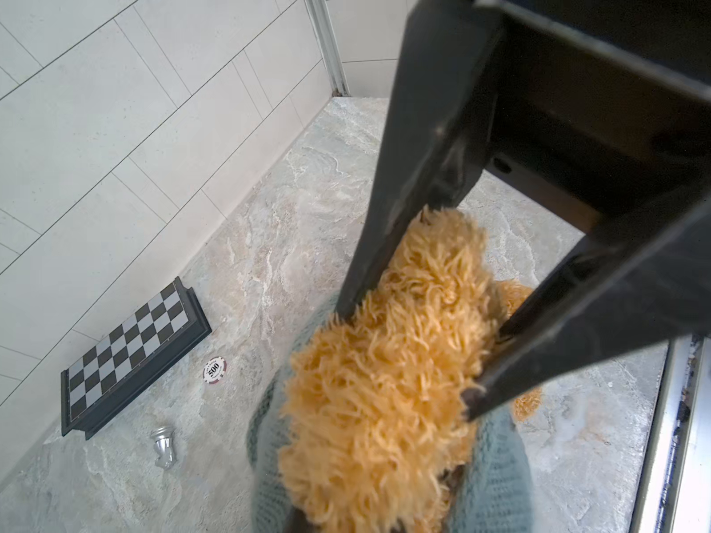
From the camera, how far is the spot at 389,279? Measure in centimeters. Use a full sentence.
The camera sees the spot at 389,279 at a depth of 8.1 centimeters.

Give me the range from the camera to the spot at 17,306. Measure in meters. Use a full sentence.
The spot at 17,306 appears at a camera distance of 0.431 meters.

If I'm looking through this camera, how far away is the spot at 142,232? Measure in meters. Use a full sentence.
The spot at 142,232 has a depth from the camera of 0.551 meters.

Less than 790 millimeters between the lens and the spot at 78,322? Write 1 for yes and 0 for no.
1

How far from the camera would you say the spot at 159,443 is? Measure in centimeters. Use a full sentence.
The spot at 159,443 has a depth from the camera of 38.5 centimeters.

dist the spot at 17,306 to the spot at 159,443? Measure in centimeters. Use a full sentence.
A straight line from the spot at 17,306 to the spot at 159,443 would be 30.8 centimeters long.

